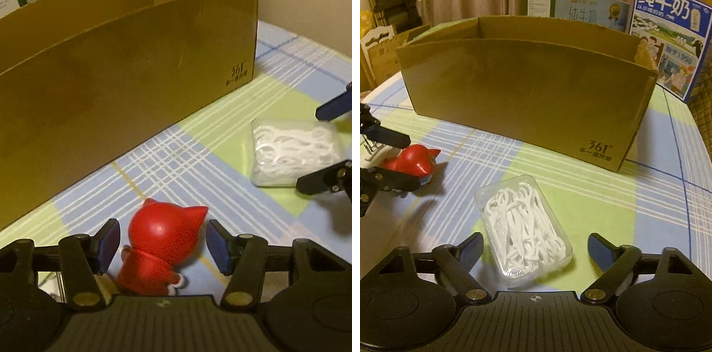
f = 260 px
Estimate how far from the lens point (x=216, y=126) is. Reply in plain English.

About 26.0 centimetres.

Give me the range from the camera to the open brown cardboard box at pixel (x=86, y=96). Reply in plain English.

It's 17.7 centimetres away.

Ranking point (x=224, y=255) and the red cat-like figurine at pixel (x=160, y=246) by distance from the camera, which comes out farther? Reply in plain English.

Looks like the red cat-like figurine at pixel (x=160, y=246).

Estimate, in the real 3D scene, the distance from the open brown cardboard box at pixel (x=86, y=96) to the red cat-like figurine at pixel (x=160, y=246). Reply in plain English.

Best guess: 11.8 centimetres.

Which lies at a shorter distance from the camera: point (x=53, y=148) or point (x=108, y=157)? Reply in plain English.

Closer: point (x=53, y=148)

Between point (x=164, y=60) and point (x=7, y=268), which is at greater depth? Reply in plain English.

It would be point (x=164, y=60).

